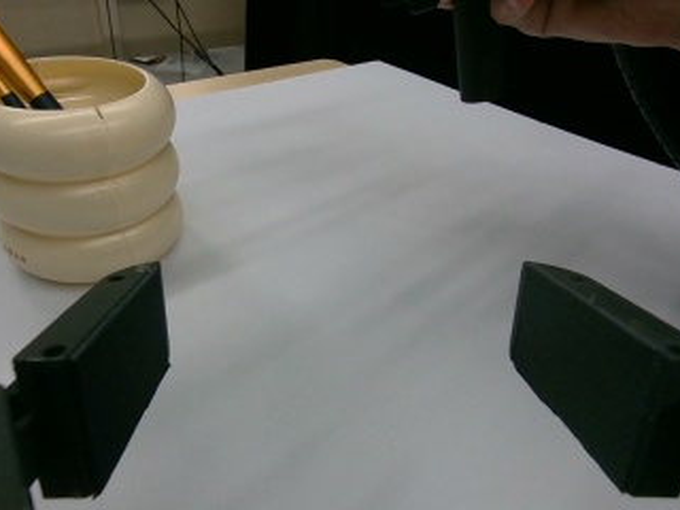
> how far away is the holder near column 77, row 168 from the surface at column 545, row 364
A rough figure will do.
20 centimeters
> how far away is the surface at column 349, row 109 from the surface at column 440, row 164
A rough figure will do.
14 centimeters
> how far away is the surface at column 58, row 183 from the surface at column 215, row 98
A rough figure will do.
32 centimeters
